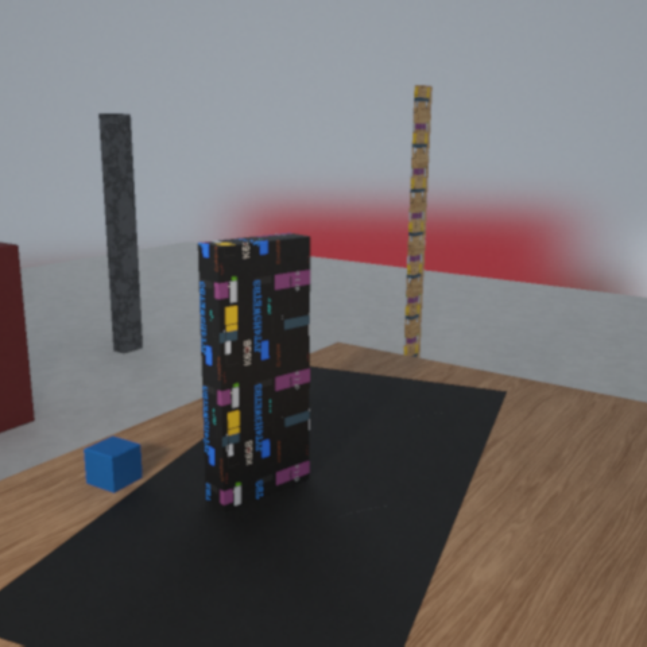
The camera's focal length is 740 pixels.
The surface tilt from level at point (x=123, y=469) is 90 degrees.
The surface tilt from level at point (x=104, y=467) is 90 degrees.
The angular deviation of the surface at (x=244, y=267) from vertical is 0 degrees.
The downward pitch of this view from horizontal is 15 degrees.
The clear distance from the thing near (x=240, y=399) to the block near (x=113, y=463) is 84 millimeters.
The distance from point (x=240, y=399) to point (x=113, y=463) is 149 millimeters.
